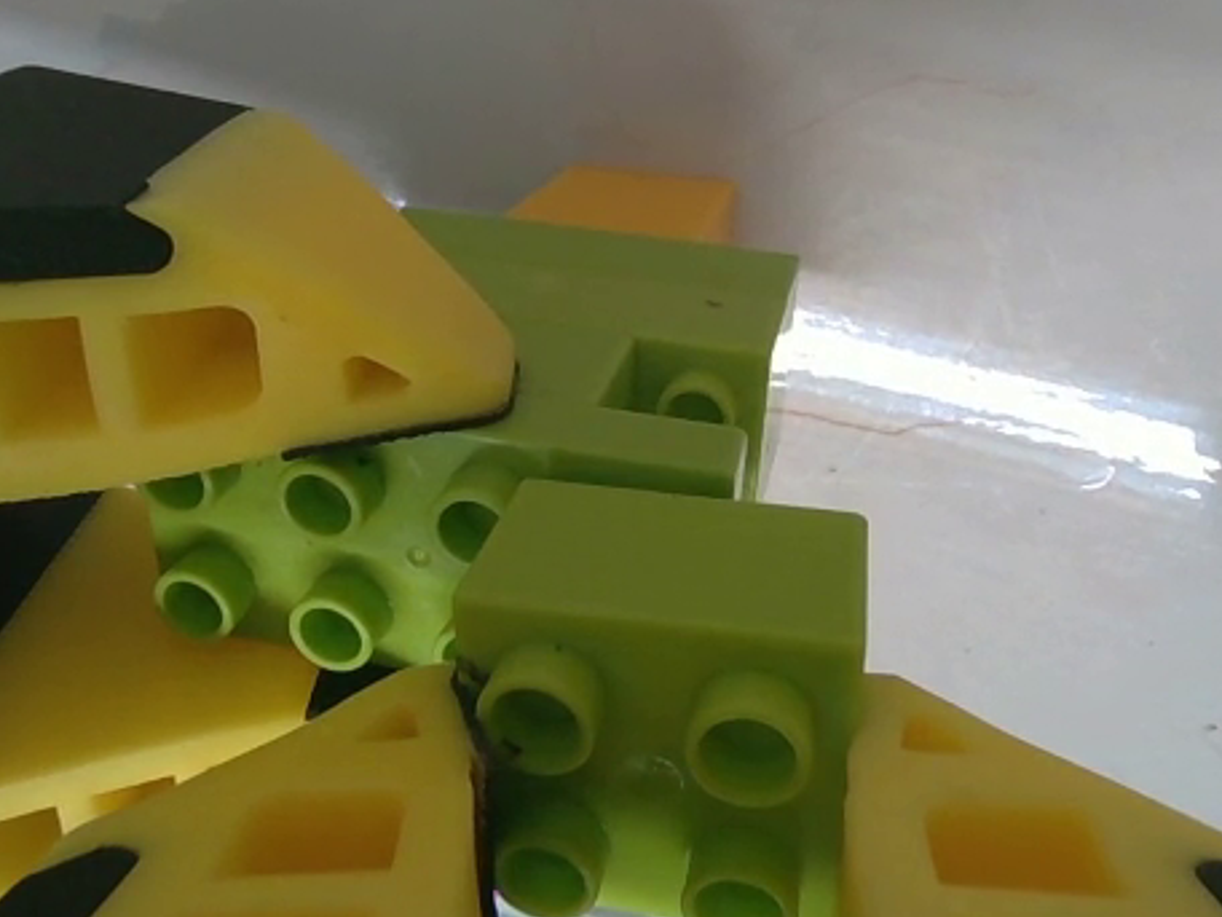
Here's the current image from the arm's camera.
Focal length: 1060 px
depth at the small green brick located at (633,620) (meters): 0.080
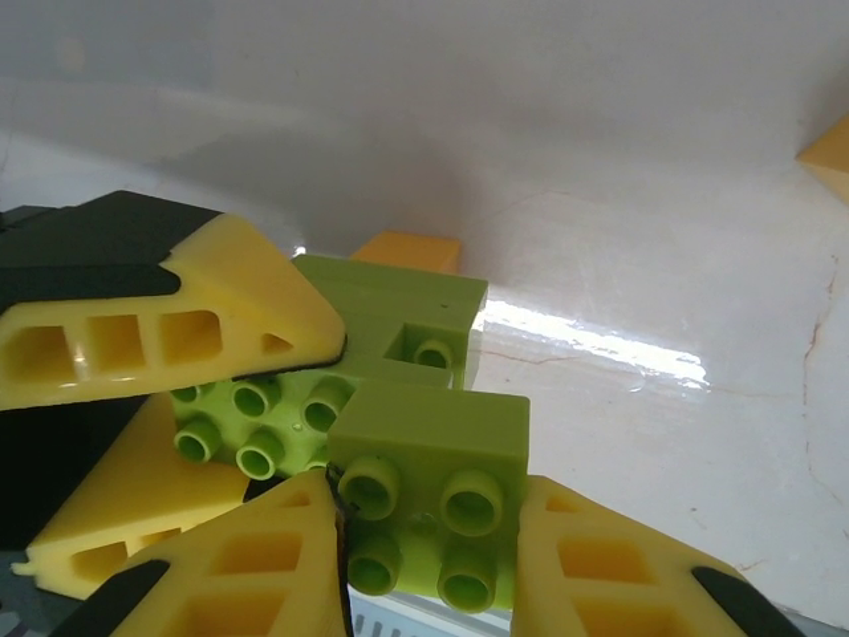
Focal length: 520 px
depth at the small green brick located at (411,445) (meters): 0.080
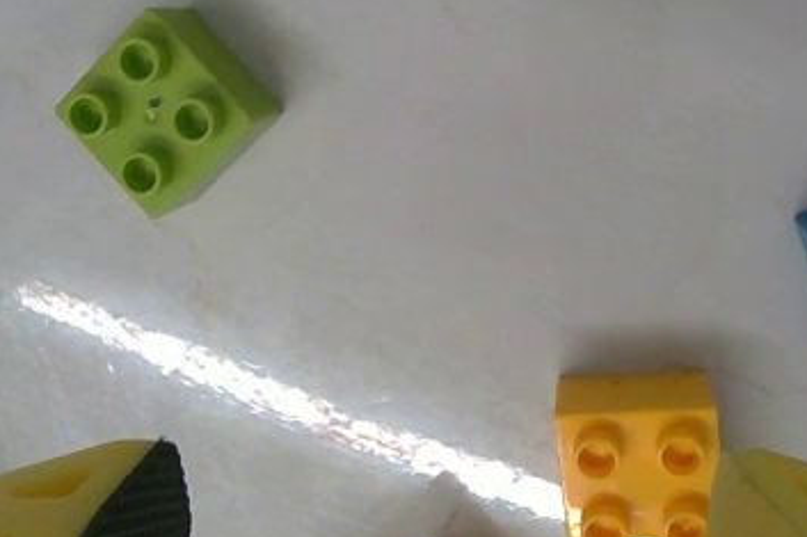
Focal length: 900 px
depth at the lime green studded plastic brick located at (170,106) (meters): 0.182
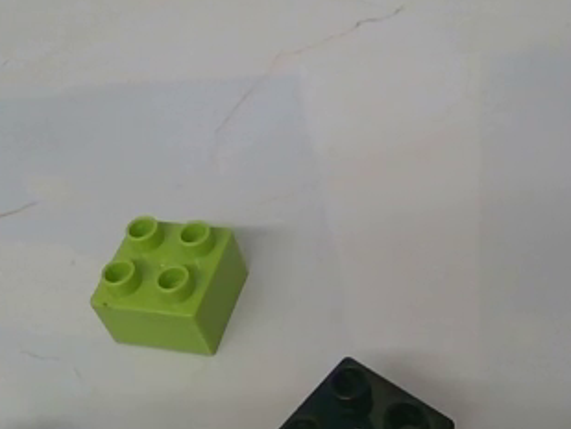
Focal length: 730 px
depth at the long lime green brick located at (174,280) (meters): 0.197
